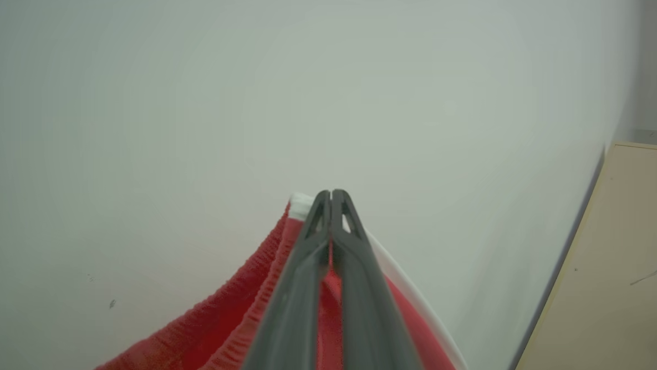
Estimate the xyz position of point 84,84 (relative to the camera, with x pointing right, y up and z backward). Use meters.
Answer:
(-0.192, 0.080, -0.202)

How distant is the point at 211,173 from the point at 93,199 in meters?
0.098

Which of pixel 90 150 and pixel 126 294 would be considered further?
pixel 126 294

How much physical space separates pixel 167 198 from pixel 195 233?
45mm

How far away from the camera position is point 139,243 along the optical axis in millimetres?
243

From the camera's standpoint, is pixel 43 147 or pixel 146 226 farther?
pixel 146 226

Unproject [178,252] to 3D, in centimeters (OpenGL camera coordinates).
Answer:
(-14.8, -6.7, -26.0)

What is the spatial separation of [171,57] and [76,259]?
19.7 cm

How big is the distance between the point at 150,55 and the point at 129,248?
0.174 metres

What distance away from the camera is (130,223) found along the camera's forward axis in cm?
23.7

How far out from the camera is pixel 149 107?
22.7cm

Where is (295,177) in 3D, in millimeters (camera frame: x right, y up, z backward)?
(-38, 9, -312)

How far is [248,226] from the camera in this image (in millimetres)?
290

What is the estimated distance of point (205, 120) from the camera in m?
0.251

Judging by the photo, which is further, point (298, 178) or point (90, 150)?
point (298, 178)

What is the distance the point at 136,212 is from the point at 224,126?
112mm

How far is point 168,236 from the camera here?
0.832ft

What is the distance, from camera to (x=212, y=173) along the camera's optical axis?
0.863 feet

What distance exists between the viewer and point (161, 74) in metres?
0.227

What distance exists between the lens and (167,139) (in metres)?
0.238

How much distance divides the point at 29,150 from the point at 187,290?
0.588 feet
